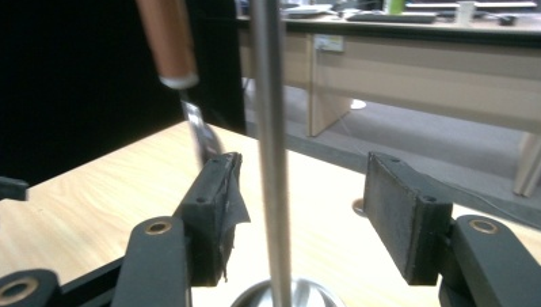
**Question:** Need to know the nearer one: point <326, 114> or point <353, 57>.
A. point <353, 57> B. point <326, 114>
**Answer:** A

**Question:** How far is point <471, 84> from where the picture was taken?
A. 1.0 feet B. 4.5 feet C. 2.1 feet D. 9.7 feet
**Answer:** B

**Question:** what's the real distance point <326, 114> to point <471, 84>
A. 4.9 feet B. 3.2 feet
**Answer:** B

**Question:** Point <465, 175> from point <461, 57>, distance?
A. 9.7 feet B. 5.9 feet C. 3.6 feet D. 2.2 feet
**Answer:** D

